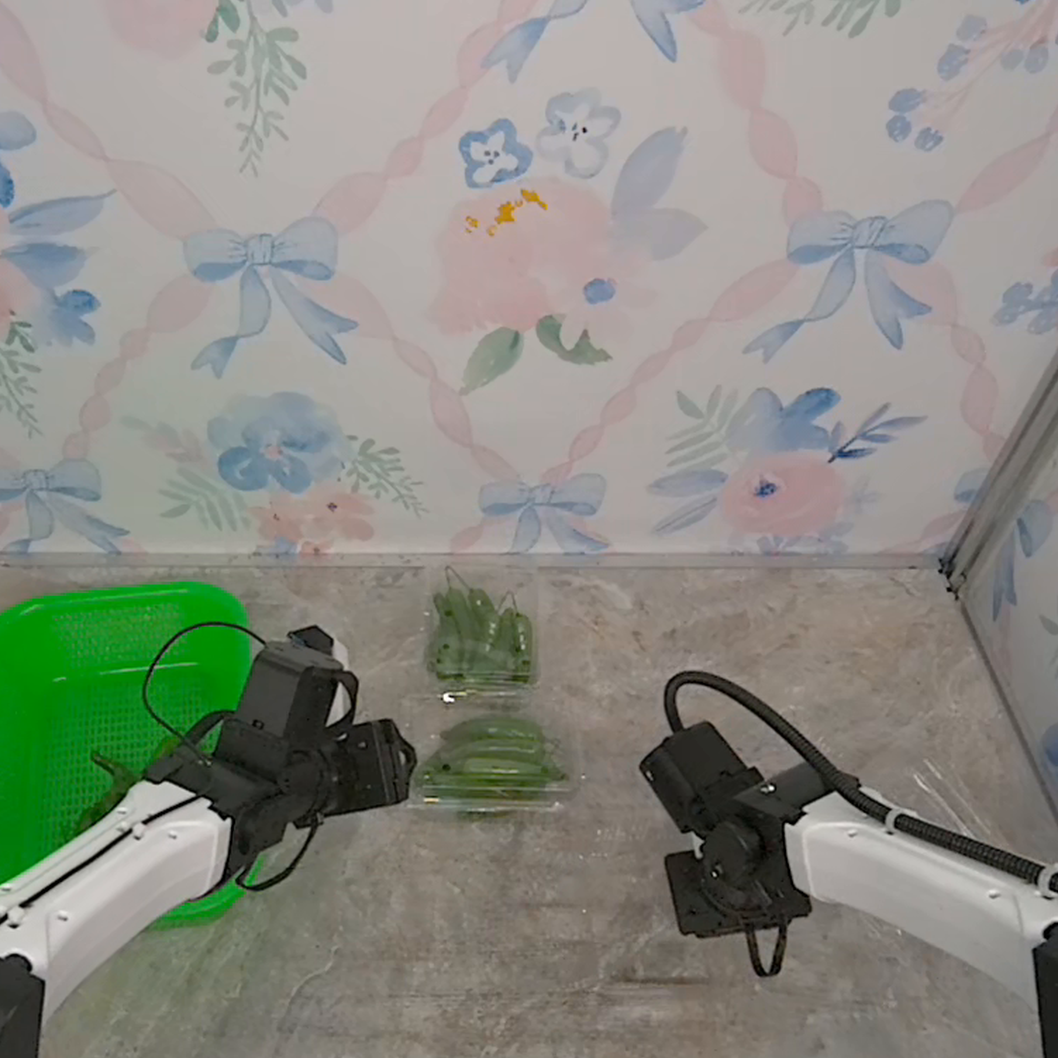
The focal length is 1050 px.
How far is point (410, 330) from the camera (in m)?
1.041
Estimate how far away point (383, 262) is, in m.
0.986
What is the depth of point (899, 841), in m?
0.591
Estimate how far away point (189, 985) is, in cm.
91.3
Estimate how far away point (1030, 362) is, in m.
1.062
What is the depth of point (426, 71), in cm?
86.4
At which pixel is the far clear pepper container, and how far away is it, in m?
(482, 647), 1.112 m
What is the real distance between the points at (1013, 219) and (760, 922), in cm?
67.4
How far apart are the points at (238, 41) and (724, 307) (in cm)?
50.3
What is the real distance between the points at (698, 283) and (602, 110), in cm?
19.4
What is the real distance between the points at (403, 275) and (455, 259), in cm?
5.3
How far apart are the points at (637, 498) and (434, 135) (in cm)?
47.2
